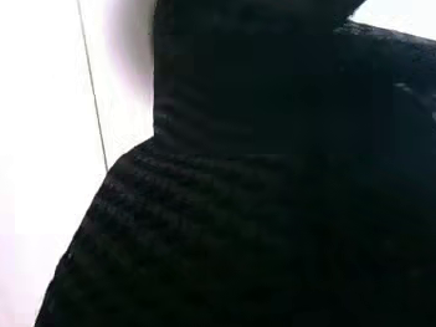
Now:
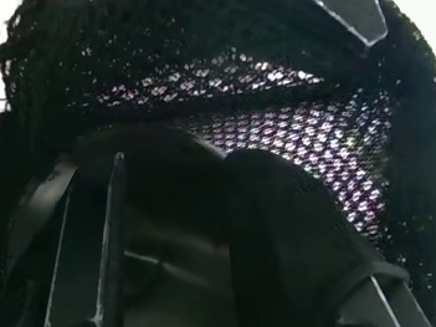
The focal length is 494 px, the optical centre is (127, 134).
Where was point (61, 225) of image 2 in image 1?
on the gripper
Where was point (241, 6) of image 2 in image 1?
moved
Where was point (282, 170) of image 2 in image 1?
on the gripper
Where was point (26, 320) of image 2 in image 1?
on the gripper
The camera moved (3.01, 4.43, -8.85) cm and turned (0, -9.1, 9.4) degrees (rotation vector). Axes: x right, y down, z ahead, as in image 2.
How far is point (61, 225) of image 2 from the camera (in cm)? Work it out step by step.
Same point in image 1: it moves with the camera, so can't triangulate
Estimated depth ~ 7.2 cm
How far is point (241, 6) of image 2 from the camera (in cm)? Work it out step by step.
Same point in image 1: it moved, so can't triangulate
Estimated depth ~ 8.7 cm
